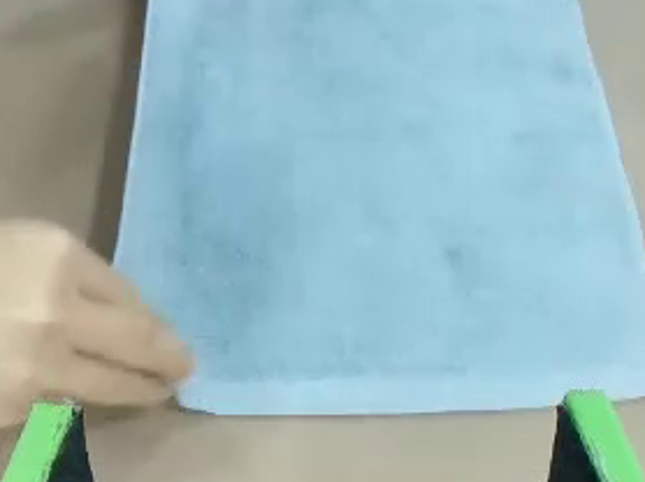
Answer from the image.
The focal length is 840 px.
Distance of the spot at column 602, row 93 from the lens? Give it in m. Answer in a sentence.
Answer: The z-distance from the camera to the spot at column 602, row 93 is 0.556 meters.
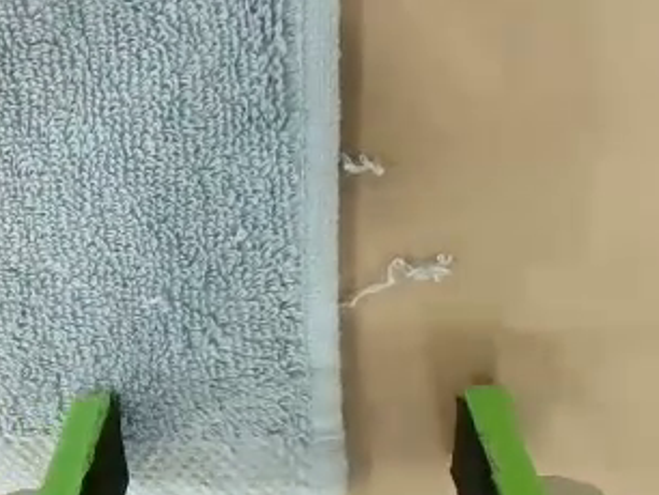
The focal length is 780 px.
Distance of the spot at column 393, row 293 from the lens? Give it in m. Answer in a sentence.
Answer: The z-distance from the camera to the spot at column 393, row 293 is 0.140 meters.
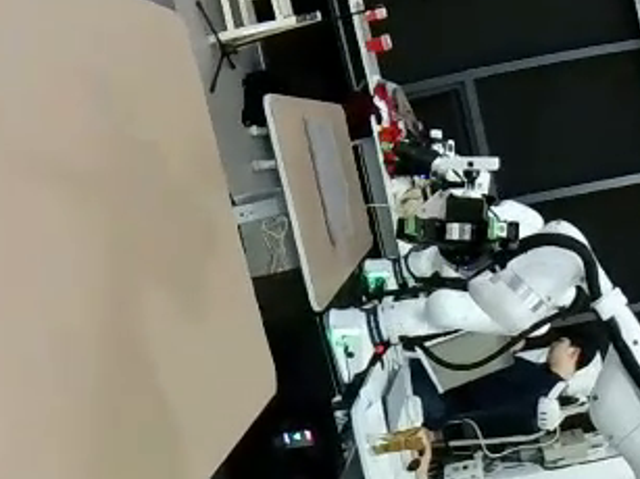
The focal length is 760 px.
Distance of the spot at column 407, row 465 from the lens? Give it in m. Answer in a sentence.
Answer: The z-distance from the camera to the spot at column 407, row 465 is 2.450 meters.
